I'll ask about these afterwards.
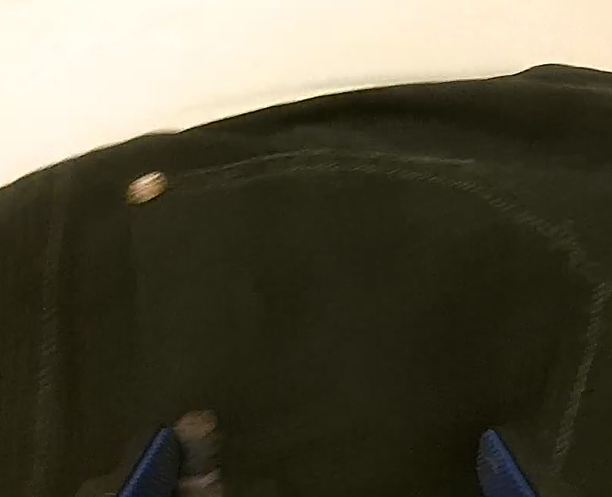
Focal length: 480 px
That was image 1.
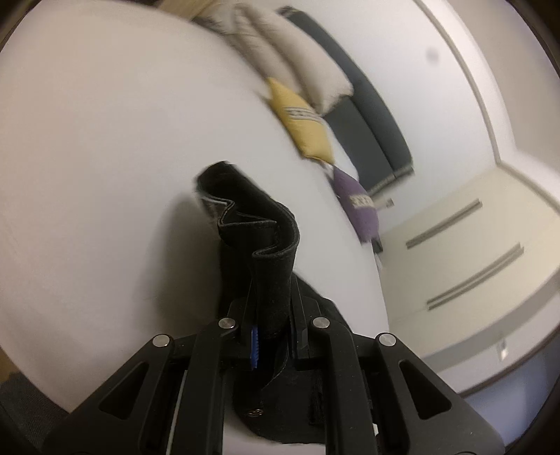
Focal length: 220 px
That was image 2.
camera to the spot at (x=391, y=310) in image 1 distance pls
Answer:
About 12.8 cm from the camera.
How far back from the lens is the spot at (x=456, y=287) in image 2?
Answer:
About 129.1 cm from the camera.
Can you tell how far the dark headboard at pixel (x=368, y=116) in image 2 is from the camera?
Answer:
The depth is 167.8 cm.
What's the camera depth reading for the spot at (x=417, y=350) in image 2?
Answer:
The depth is 118.5 cm.
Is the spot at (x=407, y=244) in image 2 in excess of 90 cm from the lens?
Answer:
Yes
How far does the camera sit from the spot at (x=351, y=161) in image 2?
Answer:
The depth is 191.5 cm.
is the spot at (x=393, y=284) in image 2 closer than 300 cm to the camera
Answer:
Yes
